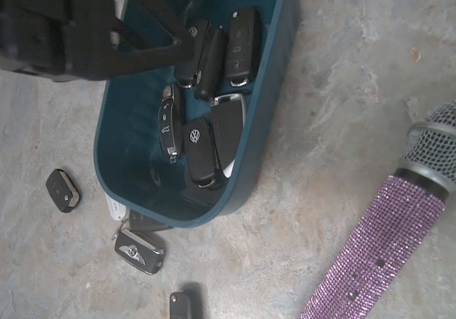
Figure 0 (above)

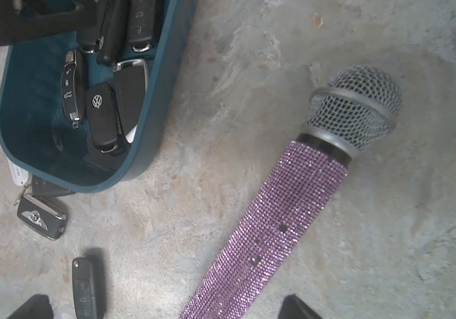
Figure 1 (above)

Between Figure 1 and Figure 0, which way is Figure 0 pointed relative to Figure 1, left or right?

left

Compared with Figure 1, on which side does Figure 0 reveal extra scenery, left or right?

left

